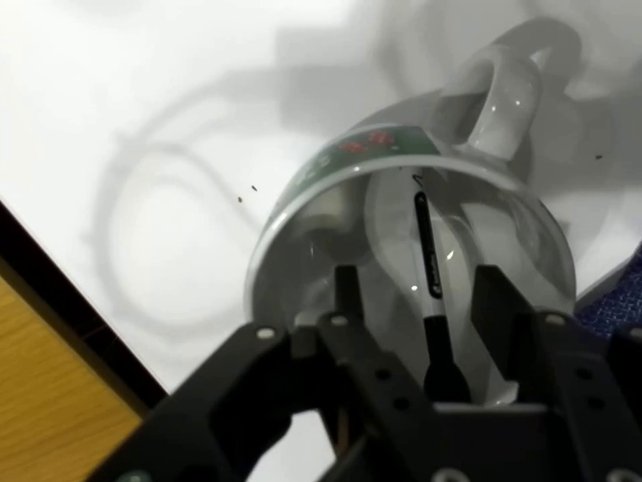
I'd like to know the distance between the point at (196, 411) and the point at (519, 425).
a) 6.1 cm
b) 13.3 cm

a)

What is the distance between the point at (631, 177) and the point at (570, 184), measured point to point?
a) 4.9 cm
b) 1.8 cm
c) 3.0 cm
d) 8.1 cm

c)

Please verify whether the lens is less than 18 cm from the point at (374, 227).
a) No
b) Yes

a)

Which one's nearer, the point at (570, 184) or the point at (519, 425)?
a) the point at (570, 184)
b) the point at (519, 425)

b)

